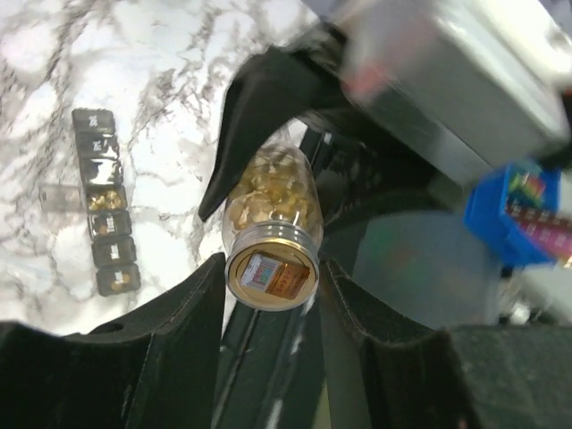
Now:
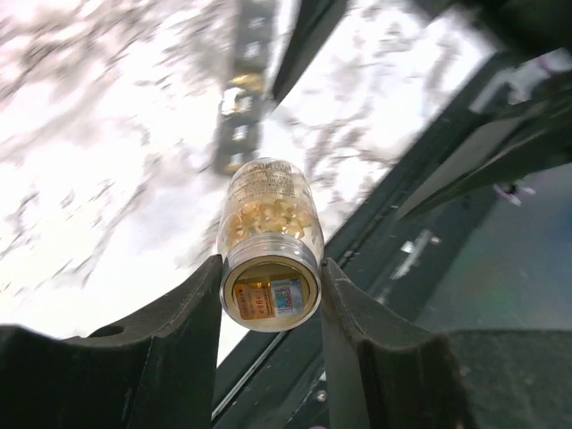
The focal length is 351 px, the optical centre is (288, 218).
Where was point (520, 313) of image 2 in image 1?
[422, 293]
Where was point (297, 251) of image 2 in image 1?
moved
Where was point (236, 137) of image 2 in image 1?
[113, 253]
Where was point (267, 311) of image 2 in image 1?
moved
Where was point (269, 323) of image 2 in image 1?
moved
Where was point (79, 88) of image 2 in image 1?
out of view
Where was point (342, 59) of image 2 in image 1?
[193, 143]
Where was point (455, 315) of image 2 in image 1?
hidden
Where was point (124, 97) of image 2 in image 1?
out of view
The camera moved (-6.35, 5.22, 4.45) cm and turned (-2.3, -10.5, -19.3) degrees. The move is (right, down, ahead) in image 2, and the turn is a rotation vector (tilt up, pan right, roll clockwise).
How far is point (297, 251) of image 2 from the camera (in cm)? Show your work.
Match in image 1: it moved, so can't triangulate
Depth by eye ≈ 13.1 cm
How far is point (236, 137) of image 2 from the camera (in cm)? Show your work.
Match in image 1: (113, 253)
Lens distortion: small
Corrected for the turn = (113, 253) rotated by (2.3, 10.5, 19.3) degrees = (187, 192)
Disparity in y = 192 - 137 = 55 px
Pixels from centre = 192 - 218 = -26 px
Depth = (focal length · move down - pixels from centre · move ahead) / disparity = (351 · 5.22 - (-26) · 4.45) / 55 = (1832.22 - (-115.7)) / 55 = 1947.92 / 55 = 35.4 cm
